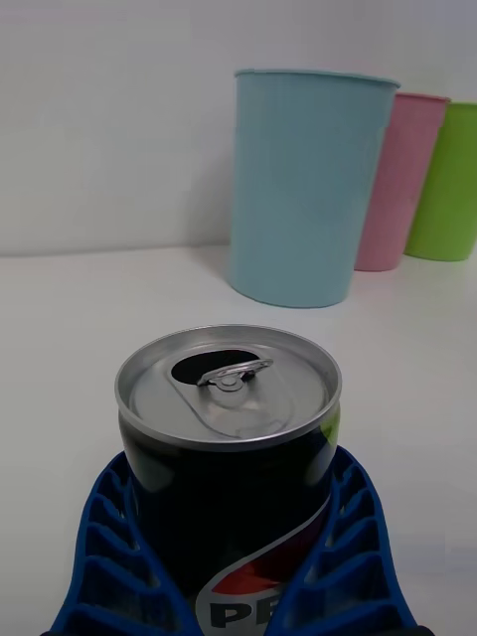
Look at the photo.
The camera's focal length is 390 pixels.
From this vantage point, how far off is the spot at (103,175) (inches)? Around 20 in.
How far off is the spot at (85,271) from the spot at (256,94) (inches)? Around 11 in.
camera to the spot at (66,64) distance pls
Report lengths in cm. Around 45 cm.
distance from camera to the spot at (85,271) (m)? Around 0.49 m.
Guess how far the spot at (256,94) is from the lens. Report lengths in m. Around 0.35 m.
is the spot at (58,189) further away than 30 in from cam No.
